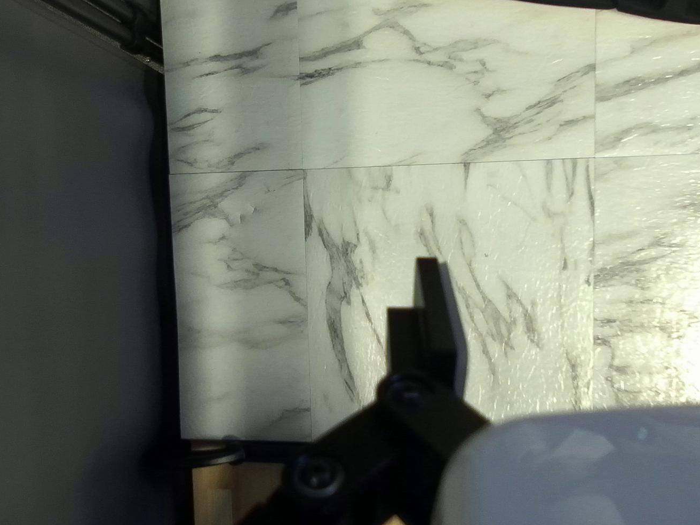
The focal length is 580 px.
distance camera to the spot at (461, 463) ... 7.4 cm.
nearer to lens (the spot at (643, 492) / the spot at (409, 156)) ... The spot at (643, 492).
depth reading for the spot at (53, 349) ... 51.6 cm.
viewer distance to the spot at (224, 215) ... 66.0 cm.
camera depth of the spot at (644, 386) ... 59.2 cm.
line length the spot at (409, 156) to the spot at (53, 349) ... 39.3 cm.
